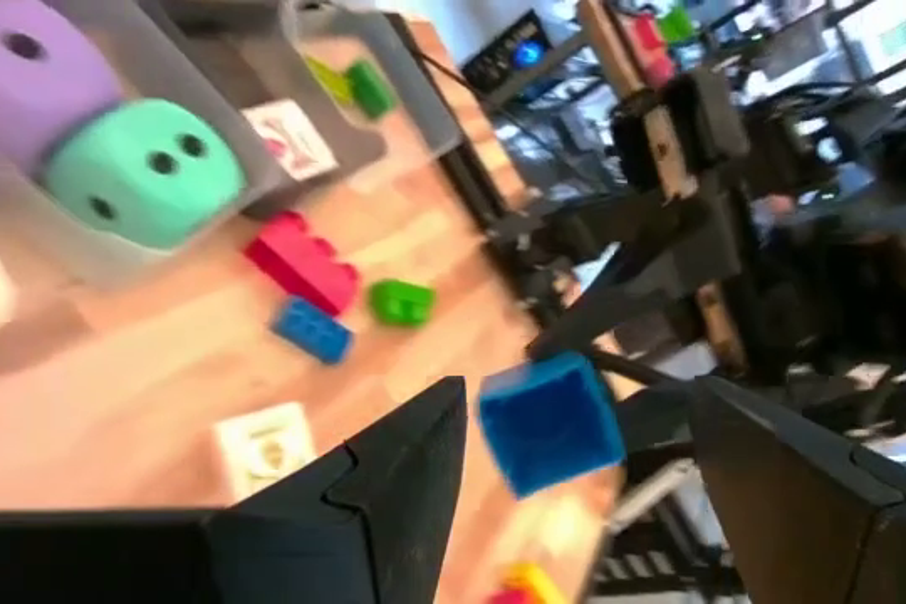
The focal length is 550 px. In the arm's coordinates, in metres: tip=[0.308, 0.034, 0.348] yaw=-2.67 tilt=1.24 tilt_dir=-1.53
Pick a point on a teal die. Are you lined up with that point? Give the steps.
Teal die: at (135, 155)
Spot straight below the gripper: below the image
Gap right in the image: about -0.087 m
Gap up in the image: about 0.227 m
Image right, in the arm's axes = (cos(yaw), sin(yaw)) = (cos(-2.67), sin(-2.67)) = (-0.891, -0.454)
Image up, in the arm's axes = (-sin(yaw), cos(yaw)) = (0.454, -0.891)
Move = gap right * image right + gap up * image up = -0.087 * (-0.891, -0.454) + 0.227 * (0.454, -0.891) = (0.181, -0.163) m
Goal = tip + move = (0.308, 0.034) + (0.181, -0.163) = (0.489, -0.129) m
Length of the move = sqrt(0.181^2 + (-0.163)^2) = 0.244 m
Lined up (within 0.02 m)? 0.244 >= 0.02, so no
